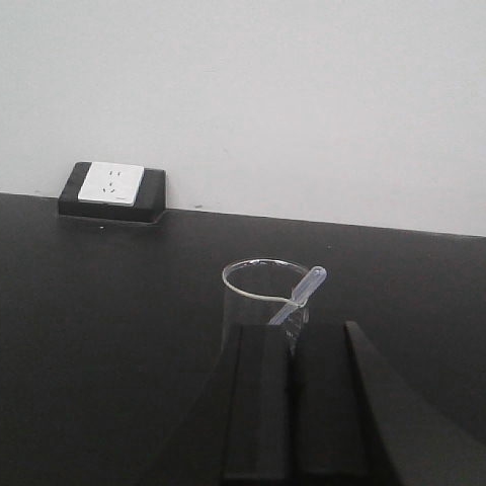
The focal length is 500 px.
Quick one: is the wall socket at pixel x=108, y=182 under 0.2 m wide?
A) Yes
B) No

A) Yes

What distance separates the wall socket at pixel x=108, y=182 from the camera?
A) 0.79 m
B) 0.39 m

A) 0.79 m

